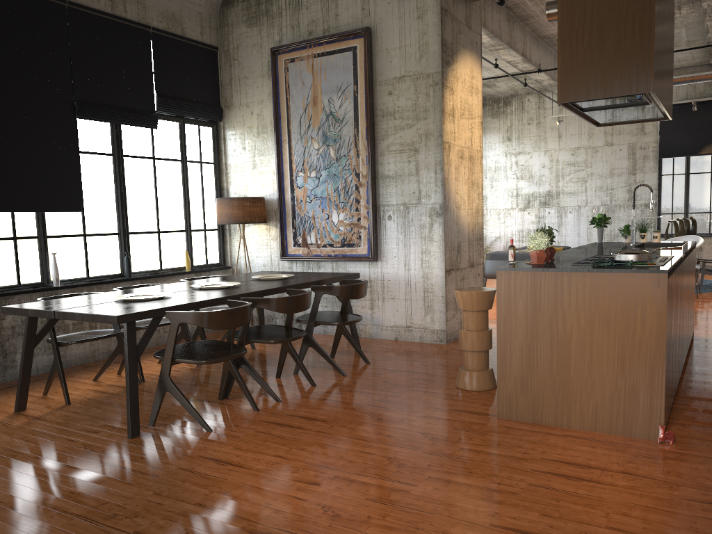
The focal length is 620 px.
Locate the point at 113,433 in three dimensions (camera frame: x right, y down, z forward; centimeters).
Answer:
(-199, 121, 506)

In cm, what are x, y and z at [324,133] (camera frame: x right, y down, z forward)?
(-45, -218, 872)

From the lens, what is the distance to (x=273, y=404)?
226 inches

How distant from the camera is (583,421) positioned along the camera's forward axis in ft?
15.7

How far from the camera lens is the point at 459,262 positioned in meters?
8.51

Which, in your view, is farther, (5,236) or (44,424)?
(5,236)

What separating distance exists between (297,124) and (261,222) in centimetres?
152

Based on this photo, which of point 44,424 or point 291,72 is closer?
point 44,424

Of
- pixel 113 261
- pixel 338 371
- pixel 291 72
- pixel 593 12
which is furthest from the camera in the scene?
pixel 291 72

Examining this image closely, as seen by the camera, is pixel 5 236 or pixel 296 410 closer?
pixel 296 410

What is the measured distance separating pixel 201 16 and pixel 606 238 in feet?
41.9

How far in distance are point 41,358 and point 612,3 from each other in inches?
270

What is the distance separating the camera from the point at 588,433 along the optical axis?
4712mm

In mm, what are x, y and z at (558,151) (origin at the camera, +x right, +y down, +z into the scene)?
(5878, -3914, 17874)

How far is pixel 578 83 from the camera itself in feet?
15.0

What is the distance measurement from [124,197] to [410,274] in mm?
3970

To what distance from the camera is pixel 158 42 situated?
860 cm

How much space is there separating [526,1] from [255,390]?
8234mm

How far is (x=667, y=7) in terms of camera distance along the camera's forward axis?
198 inches

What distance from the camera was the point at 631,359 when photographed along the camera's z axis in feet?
14.9

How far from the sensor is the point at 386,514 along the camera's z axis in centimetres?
352

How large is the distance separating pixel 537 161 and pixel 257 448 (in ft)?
51.5

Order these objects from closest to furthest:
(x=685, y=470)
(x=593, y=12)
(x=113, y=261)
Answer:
1. (x=685, y=470)
2. (x=593, y=12)
3. (x=113, y=261)
